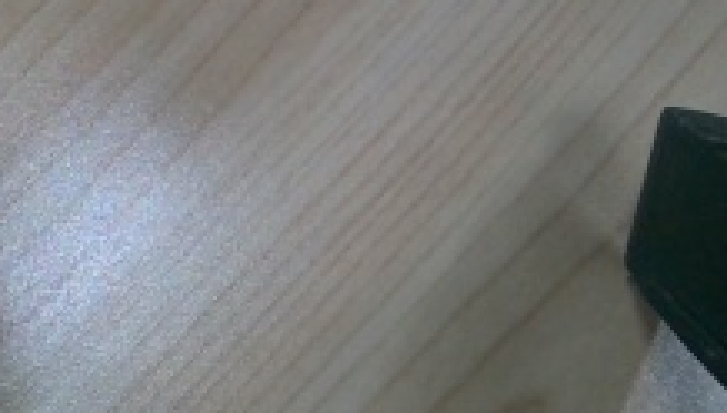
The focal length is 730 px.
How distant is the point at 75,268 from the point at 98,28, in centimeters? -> It's about 3.8 cm.
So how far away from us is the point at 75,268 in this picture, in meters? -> I'd say 0.095 m.
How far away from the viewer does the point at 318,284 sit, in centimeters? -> Roughly 10.1 cm from the viewpoint.
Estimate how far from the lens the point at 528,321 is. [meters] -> About 0.105 m.
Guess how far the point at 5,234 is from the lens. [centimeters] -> Roughly 9.4 cm from the viewpoint.
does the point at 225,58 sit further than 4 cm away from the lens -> Yes
